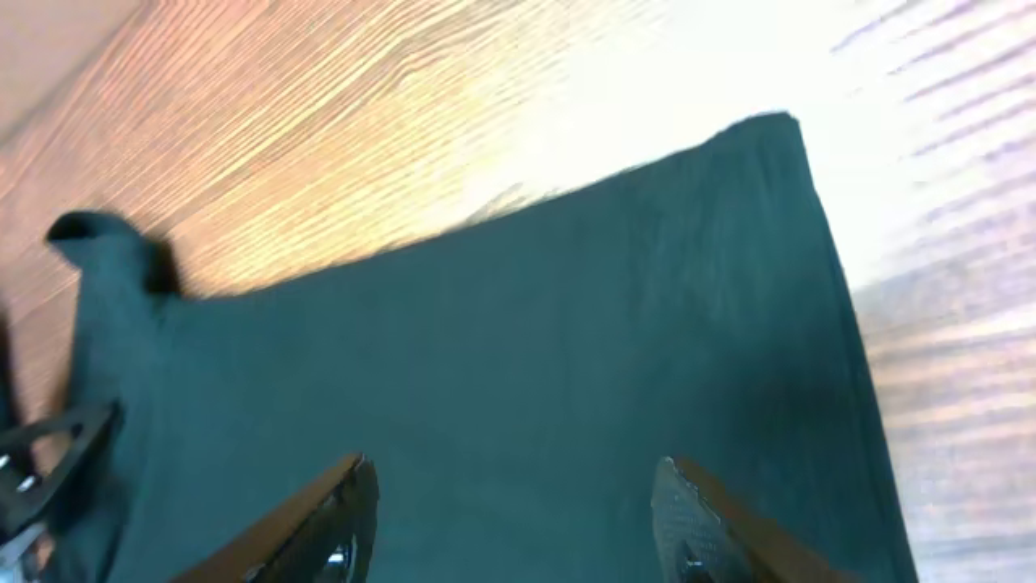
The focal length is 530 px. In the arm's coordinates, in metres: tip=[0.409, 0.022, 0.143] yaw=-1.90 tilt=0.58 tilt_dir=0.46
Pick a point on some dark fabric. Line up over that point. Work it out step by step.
Dark fabric: pixel (612, 331)
Where the gripper would land: (658, 360)
Error right in the image ≈ -0.021 m
Error up in the image ≈ 0.012 m
Image right, in the arm's axes = (cos(yaw), sin(yaw)) = (cos(-1.90), sin(-1.90)) = (-0.323, -0.946)
Image up, in the arm's axes = (-sin(yaw), cos(yaw)) = (0.946, -0.323)
Move = error right × image right + error up × image up = -0.021 × (-0.323, -0.946) + 0.012 × (0.946, -0.323) = (0.018, 0.016) m
Target = tip + move = (0.409, 0.022) + (0.018, 0.016) = (0.427, 0.038) m
Distance to move = √(0.018² + 0.016²) = 0.024 m
Lined up to begin with (within 0.02 m)? 0.024 ≥ 0.02, so no
